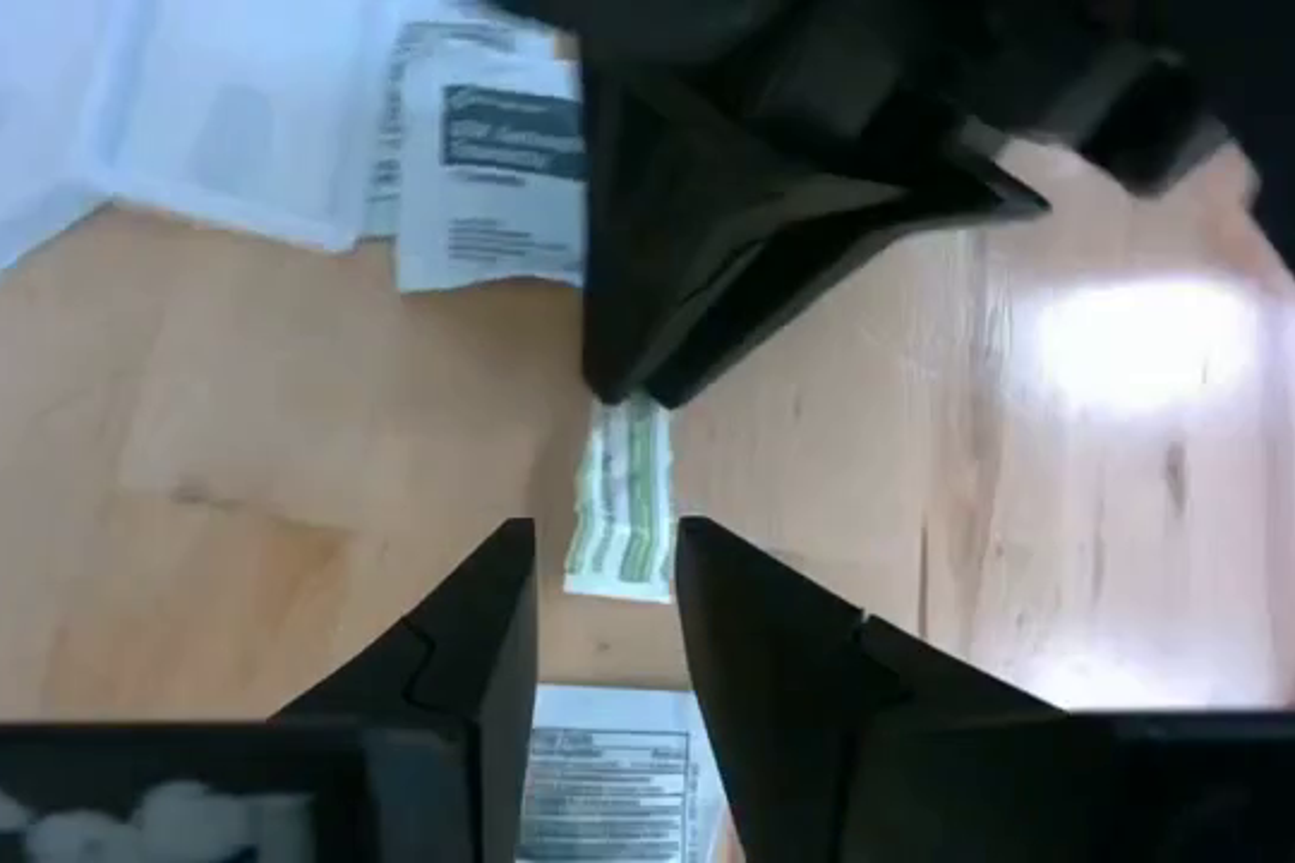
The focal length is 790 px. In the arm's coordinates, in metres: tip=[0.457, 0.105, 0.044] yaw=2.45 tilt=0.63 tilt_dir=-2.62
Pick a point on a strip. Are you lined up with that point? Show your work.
Strip: at (627, 514)
Where the gripper would land if lowered vertically: (541, 578)
Offset right in the picture: about 0.018 m
Offset up in the picture: about 0.012 m
Picture right, in the arm's axes = (cos(yaw), sin(yaw)) = (cos(2.45), sin(2.45)) = (-0.770, 0.638)
Picture up, in the arm's axes = (-sin(yaw), cos(yaw)) = (-0.638, -0.770)
Move = offset right * picture right + offset up * picture up = 0.018 * (-0.770, 0.638) + 0.012 * (-0.638, -0.770) = (-0.022, 0.002) m
Target = tip + move = (0.457, 0.105) + (-0.022, 0.002) = (0.435, 0.107) m
Distance to move = sqrt((-0.022)^2 + 0.002^2) = 0.022 m
Lined up (within 0.02 m)? 0.022 >= 0.02, so no
